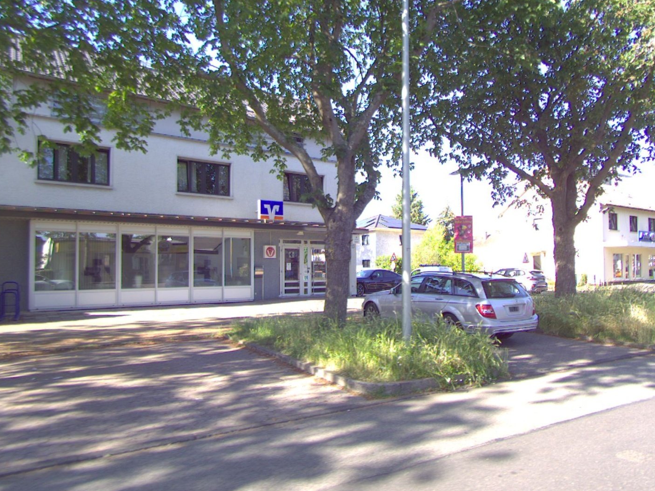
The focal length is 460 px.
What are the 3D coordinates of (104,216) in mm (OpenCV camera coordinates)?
(-7116, -878, 14450)

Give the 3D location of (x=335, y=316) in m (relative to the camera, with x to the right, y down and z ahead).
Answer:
(0.13, 1.26, 8.40)

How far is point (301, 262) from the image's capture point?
20588 millimetres

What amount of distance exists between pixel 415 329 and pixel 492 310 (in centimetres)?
235

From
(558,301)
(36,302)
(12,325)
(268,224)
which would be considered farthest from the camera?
(268,224)

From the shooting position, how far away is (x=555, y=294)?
12.7m

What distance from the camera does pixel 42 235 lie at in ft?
47.0

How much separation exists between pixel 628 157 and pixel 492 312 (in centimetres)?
912

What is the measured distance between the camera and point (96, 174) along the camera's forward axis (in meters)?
16.1

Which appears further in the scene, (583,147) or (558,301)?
(558,301)

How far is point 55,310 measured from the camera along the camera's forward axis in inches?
551

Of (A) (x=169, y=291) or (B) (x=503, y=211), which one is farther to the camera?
(B) (x=503, y=211)

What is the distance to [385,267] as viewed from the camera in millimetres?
41447

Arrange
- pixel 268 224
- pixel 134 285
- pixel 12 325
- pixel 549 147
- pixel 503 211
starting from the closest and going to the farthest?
pixel 12 325, pixel 549 147, pixel 134 285, pixel 268 224, pixel 503 211

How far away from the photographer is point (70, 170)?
15.4m

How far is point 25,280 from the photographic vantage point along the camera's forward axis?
13.9 m

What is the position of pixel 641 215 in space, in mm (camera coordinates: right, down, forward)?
(27188, -2435, 40447)

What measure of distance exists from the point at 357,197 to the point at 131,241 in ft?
61.2

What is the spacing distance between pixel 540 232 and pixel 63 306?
36492mm

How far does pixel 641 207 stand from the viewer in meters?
40.5

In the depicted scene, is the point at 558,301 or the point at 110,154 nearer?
the point at 558,301

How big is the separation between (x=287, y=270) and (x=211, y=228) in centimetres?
742

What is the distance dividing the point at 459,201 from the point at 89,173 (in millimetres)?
12701
